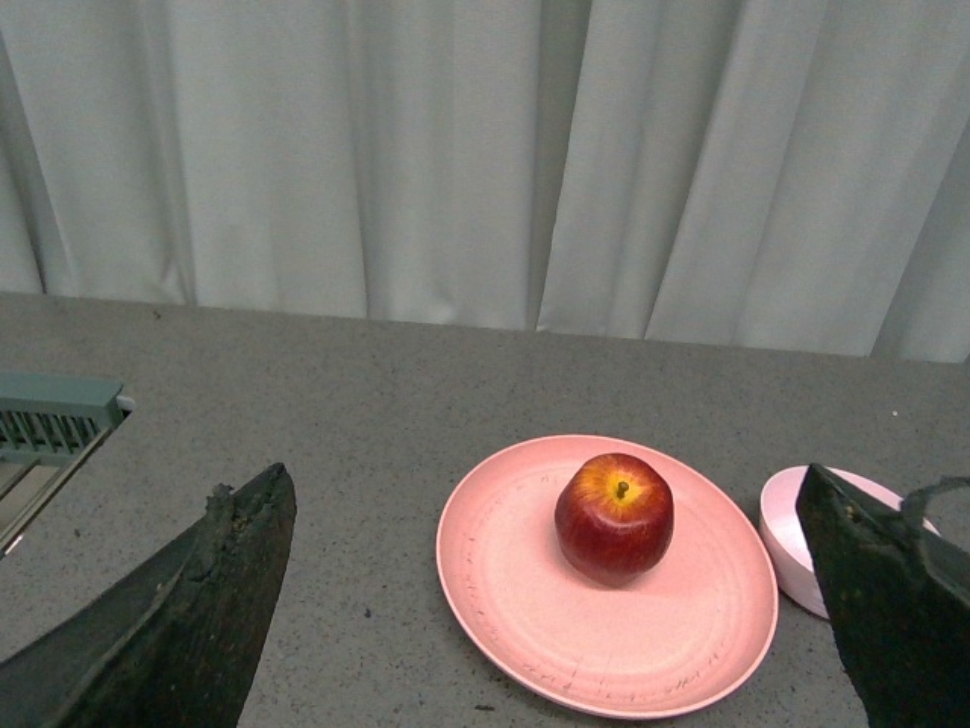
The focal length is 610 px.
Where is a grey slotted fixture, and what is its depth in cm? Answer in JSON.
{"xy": [58, 417], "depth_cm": 58.2}
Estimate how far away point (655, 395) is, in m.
0.623
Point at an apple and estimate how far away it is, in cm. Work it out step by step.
Pixel: (614, 507)
Edges: (571, 563), (659, 474)
Size in pixels = √((659 − 571)² + (563 − 474)²) = 125 px
Actual size ≈ 8.3 cm
Depth = focal length × actual size / size in pixels = 610 × 8.3 / 125 = 40.5 cm
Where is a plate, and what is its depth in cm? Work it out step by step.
Pixel: (661, 645)
Edges: (439, 521), (773, 632)
Size in pixels = √((773 − 439)² + (632 − 521)²) = 352 px
Actual size ≈ 22.5 cm
Depth = focal length × actual size / size in pixels = 610 × 22.5 / 352 = 39.0 cm
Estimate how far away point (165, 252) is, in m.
0.720
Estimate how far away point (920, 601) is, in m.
0.074
